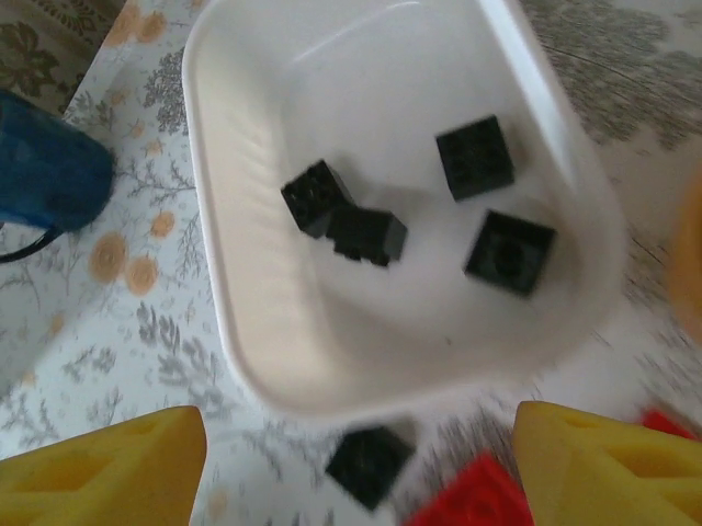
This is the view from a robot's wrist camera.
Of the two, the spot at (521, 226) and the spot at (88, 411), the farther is the spot at (88, 411).
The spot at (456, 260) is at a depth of 0.220 metres.
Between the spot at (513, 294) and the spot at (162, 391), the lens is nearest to the spot at (513, 294).
